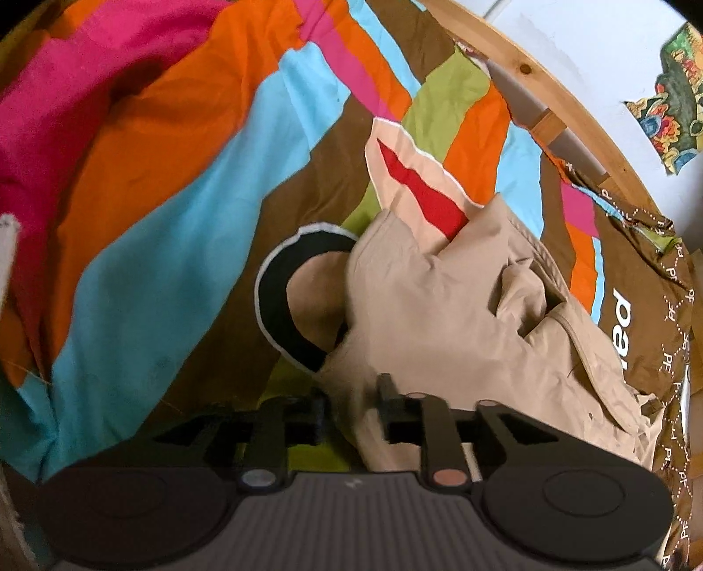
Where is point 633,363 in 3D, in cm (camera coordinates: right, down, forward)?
(47.3, 9.7, 39.8)

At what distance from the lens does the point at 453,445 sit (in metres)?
0.07

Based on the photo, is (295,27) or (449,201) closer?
(295,27)

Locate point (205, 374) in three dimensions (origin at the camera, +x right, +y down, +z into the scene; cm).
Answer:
(-6.7, 3.1, 13.5)

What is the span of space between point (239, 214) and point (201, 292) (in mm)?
41

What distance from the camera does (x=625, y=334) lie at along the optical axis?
412 millimetres

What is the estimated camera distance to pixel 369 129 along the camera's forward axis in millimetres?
247

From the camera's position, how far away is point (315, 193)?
20.3cm

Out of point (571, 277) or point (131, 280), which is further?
point (571, 277)

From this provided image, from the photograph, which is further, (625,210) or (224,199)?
(625,210)

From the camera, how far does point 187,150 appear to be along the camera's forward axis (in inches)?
4.82

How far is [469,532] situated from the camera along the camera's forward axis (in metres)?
0.04

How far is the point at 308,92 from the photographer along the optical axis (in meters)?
0.20

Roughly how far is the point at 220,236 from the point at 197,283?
25 mm

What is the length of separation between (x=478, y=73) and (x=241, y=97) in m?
0.39

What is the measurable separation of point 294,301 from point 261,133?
9.8 cm

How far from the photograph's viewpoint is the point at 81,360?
83 millimetres

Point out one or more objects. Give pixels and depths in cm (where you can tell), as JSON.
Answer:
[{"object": "black collar", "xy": [281, 299], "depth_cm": 18.7}, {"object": "beige garment", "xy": [440, 299]}, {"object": "colourful hanging", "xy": [677, 110]}, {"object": "bright striped bedcover", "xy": [176, 220], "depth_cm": 12.2}]
